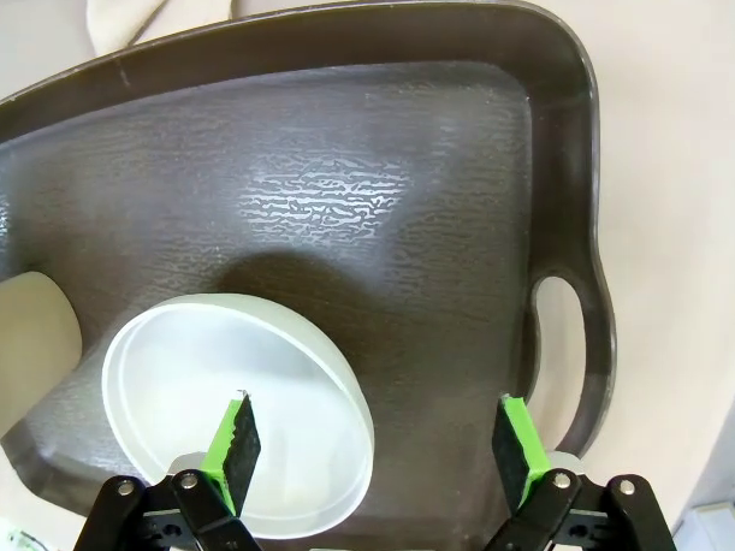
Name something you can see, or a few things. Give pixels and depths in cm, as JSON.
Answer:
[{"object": "tray handle", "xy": [562, 347], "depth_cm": 17.9}, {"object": "bowl", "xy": [300, 433], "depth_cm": 19.5}]

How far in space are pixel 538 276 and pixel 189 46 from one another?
16.5 cm

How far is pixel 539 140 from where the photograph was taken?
0.501ft

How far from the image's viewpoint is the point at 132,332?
0.155 meters

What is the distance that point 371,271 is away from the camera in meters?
0.180

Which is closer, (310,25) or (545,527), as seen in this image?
(545,527)

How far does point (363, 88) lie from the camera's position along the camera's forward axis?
15.7cm

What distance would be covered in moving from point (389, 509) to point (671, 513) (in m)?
0.196

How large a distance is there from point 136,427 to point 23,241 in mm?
139

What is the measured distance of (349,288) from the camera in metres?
0.184

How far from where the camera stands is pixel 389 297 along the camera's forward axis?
7.23 inches

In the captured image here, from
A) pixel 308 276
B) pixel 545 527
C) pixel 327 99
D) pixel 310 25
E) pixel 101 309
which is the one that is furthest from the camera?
pixel 101 309

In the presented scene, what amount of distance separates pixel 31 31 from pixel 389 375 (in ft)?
0.884

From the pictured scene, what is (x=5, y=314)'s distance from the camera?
163 millimetres

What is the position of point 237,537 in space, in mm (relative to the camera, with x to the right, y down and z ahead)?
(-26, 52, 74)

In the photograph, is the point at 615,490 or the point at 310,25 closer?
the point at 615,490

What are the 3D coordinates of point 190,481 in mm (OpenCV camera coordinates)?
(-42, 48, 89)

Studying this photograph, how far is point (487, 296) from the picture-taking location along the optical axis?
0.178 m
